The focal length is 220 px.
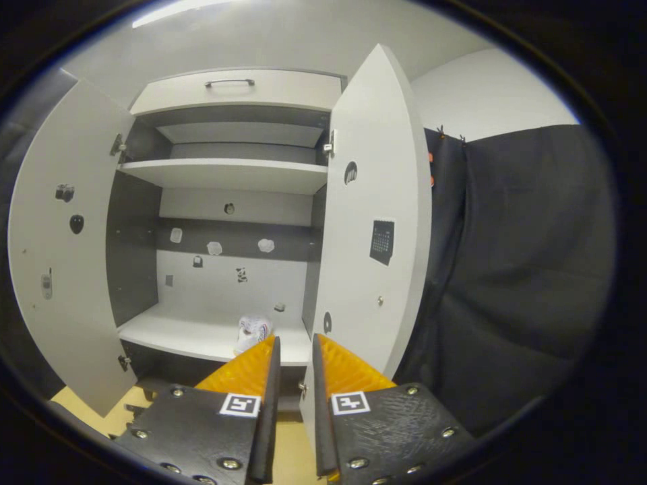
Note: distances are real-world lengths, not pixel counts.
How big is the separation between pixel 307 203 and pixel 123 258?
58.4cm

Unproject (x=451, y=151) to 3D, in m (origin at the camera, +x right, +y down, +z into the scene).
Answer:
(0.742, -0.580, 0.972)

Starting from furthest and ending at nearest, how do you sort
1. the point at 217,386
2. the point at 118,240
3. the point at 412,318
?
the point at 118,240
the point at 412,318
the point at 217,386

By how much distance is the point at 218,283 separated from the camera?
0.626m

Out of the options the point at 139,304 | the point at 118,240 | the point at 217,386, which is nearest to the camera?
the point at 217,386

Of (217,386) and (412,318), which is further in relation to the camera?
(412,318)

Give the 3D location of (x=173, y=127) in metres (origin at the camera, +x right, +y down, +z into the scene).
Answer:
(-0.417, -0.389, 0.430)

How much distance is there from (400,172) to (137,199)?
2.059 ft

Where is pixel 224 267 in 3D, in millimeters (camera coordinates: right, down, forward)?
(-314, 91, 630)

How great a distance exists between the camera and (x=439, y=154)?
3.158 feet

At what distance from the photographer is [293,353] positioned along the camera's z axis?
1.458ft

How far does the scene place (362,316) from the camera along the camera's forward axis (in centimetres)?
21.4

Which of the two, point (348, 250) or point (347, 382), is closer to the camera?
point (347, 382)

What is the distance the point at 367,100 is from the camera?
0.737 ft

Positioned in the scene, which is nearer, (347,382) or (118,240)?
(347,382)

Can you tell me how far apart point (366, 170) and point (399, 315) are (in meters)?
0.177

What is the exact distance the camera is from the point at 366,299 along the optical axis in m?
0.211

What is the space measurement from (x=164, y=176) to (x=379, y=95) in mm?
530

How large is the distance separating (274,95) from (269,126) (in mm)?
141

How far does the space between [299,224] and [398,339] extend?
22.63 inches

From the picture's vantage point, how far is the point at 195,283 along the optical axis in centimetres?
60.5

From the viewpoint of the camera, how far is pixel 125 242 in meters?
0.380

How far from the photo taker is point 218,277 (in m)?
0.625
